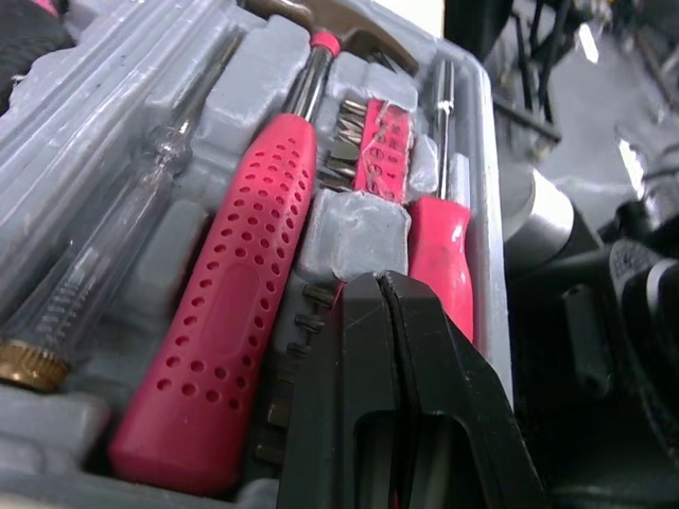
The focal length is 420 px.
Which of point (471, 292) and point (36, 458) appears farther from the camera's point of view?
point (471, 292)

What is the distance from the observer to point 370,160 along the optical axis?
134mm

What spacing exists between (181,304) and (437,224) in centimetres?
7.7

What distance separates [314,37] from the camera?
0.159 m

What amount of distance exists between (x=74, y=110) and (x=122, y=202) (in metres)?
0.024

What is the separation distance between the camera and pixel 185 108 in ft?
0.381

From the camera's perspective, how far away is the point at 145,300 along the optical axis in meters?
0.089

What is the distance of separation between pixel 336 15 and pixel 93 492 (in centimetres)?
17.0

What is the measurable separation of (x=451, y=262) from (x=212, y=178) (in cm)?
7.1

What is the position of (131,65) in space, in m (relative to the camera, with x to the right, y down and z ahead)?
(-0.056, -0.050, 0.109)

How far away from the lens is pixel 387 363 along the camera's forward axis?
0.062m

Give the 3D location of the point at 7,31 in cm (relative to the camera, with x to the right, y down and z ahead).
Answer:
(-7.8, -5.2, 9.7)

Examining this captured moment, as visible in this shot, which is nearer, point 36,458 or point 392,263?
point 36,458

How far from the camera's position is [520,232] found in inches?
11.48

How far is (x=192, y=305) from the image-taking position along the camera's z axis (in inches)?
3.46

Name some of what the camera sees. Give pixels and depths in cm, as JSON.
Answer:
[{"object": "hammer handle", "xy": [229, 318], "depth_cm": 8.9}]

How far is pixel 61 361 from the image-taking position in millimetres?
76
